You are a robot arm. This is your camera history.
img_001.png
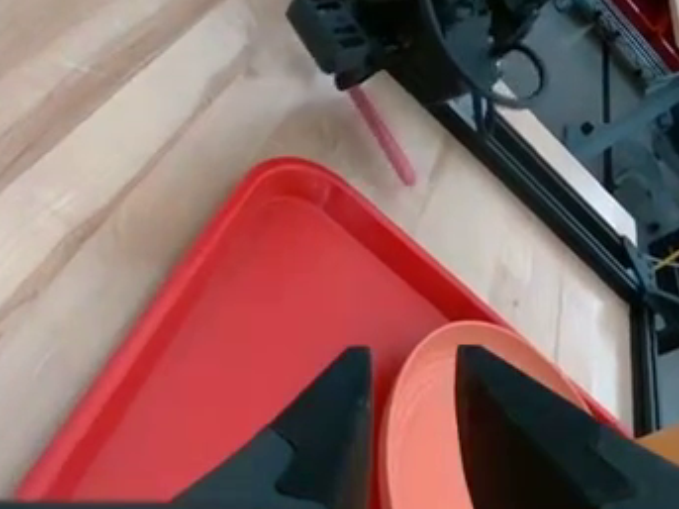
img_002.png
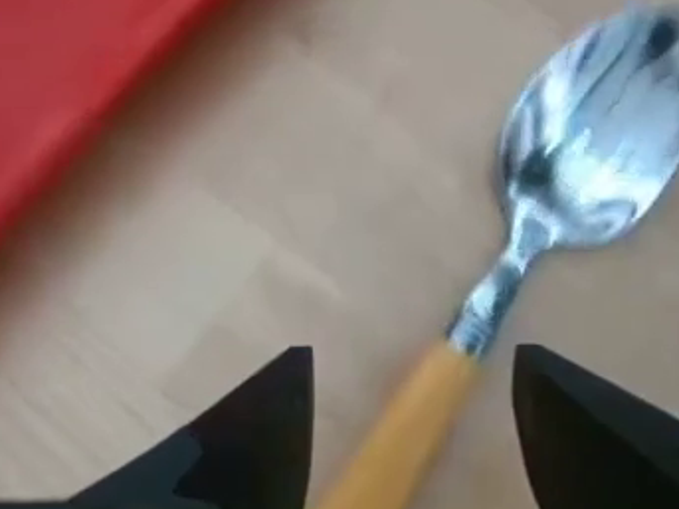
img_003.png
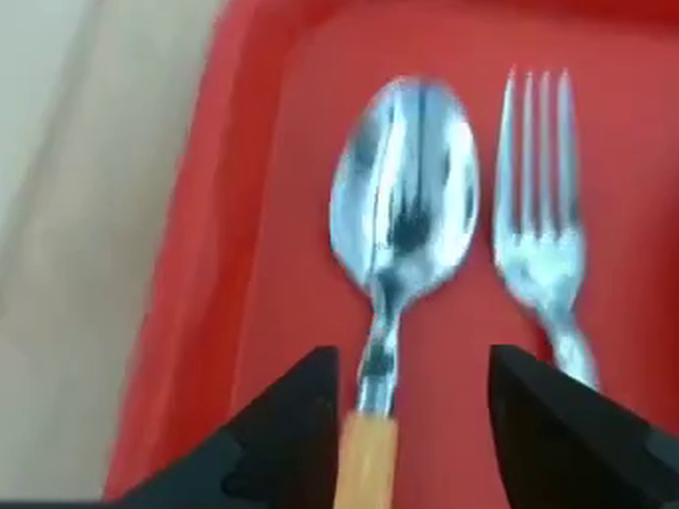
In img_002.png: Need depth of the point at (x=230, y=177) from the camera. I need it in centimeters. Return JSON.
{"value_cm": 16.3}
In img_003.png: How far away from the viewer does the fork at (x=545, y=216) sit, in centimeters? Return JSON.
{"value_cm": 18.6}
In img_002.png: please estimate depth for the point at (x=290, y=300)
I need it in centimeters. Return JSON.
{"value_cm": 15.4}
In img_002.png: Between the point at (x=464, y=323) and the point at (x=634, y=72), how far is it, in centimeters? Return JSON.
{"value_cm": 7.2}
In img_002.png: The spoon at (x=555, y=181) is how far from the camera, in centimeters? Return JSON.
{"value_cm": 15.0}
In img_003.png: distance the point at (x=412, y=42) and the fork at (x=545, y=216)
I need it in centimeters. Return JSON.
{"value_cm": 7.7}
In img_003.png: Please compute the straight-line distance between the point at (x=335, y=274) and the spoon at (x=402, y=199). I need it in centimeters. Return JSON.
{"value_cm": 2.8}
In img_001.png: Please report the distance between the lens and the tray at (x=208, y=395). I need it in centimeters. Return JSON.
{"value_cm": 33.8}
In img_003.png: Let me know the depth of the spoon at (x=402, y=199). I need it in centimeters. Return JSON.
{"value_cm": 17.6}
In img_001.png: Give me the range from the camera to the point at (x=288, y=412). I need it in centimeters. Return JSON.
{"value_cm": 7.9}
